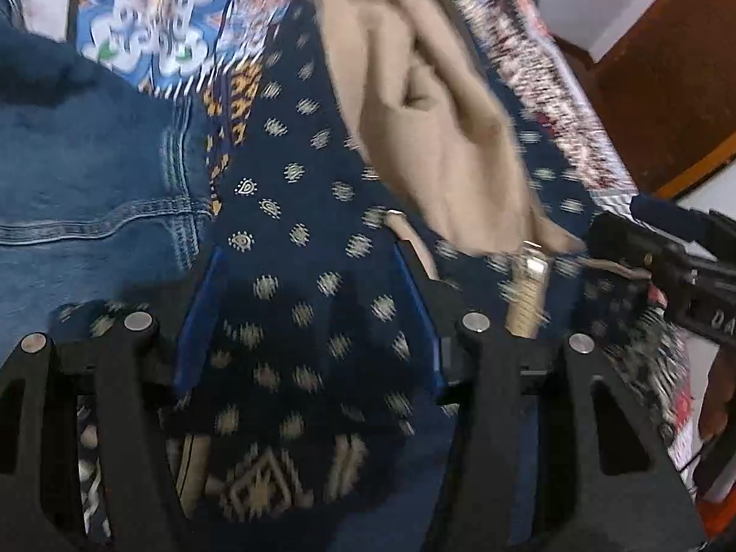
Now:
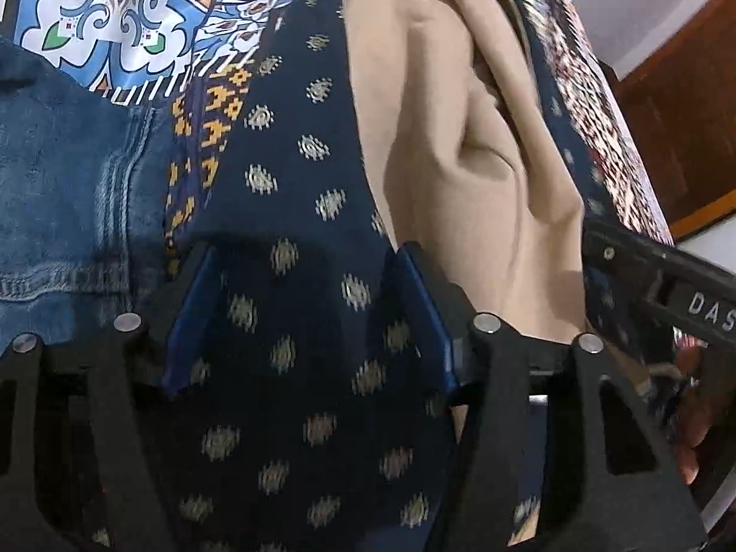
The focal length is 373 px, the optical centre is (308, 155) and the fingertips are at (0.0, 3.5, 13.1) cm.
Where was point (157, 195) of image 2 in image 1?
[201, 154]
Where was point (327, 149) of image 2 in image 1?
[316, 108]
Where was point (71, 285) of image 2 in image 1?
[149, 212]
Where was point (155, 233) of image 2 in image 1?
[204, 178]
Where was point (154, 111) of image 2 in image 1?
[191, 101]
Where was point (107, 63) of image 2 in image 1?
[150, 69]
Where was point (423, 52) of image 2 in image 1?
[376, 44]
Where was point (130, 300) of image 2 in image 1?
[193, 219]
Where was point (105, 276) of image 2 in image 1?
[173, 204]
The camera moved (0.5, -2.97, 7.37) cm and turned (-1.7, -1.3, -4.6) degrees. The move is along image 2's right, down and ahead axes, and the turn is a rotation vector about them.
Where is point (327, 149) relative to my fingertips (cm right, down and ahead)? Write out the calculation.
Match in image 1: (316, 108)
Lens distortion: small
Without the rotation = (316, 108) rotated by (1.7, 1.3, 4.6) degrees = (329, 98)
Disparity in y = 98 - 149 = -51 px
Pixels from centre = 98 - 155 = -57 px
Depth = (focal length * move down - pixels from centre * move ahead) / disparity = (373 * (-2.97) - (-57) * 7.37) / (-51) = (-1107.81 - (-420.09)) / (-51) = -687.72 / (-51) = 13.5 cm
Right of the camera = (x - centre x) * depth / focal length = (327 - 308) * 13.5 / 373 = 0.7 cm
Down from the camera = (y - centre y) * depth / focal length = (149 - 155) * 13.5 / 373 = -0.2 cm
From the fingertips = (right, down, depth) - fingertips = (0.7, -0.2, 13.5) - (0.0, 3.5, 13.1) = (0.7, -3.7, 0.4) cm
Between the fingers? no
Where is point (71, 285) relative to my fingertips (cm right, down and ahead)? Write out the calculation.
Match in image 1: (149, 212)
Lens distortion: too large to triangulate
Estimated depth ~ 11.3 cm
Right of the camera ~ -8.9 cm
Down from the camera ~ 4.9 cm
From the fingertips = (right, down, depth) - fingertips = (-8.9, 4.9, 11.3) - (0.0, 3.5, 13.1) = (-8.9, 1.4, -1.8) cm
Between the fingers? no
